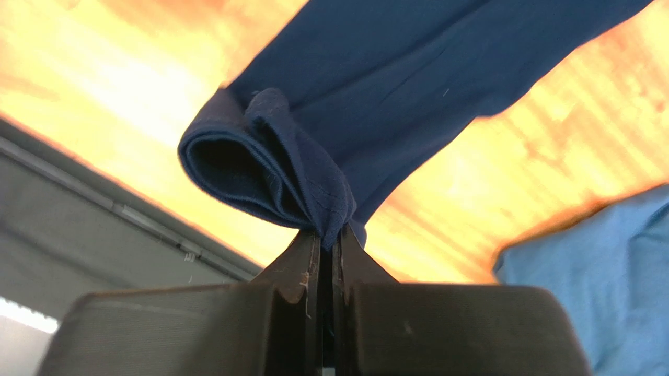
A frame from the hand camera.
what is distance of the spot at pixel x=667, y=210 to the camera Along the camera's viewing axis, the spot at pixel x=667, y=210 is 14.2 in out.
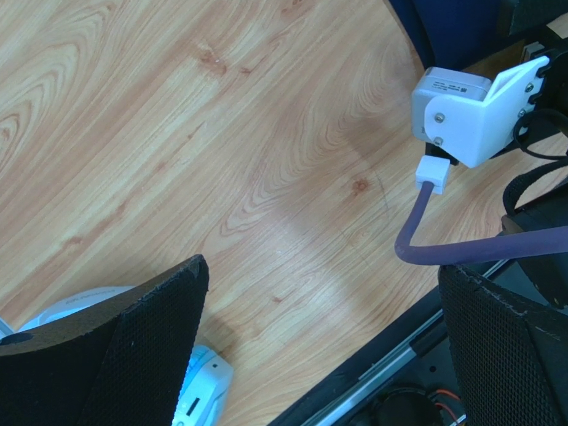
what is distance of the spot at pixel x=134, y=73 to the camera Along the camera's viewing axis, the spot at pixel x=134, y=73 is 14.4 in out.
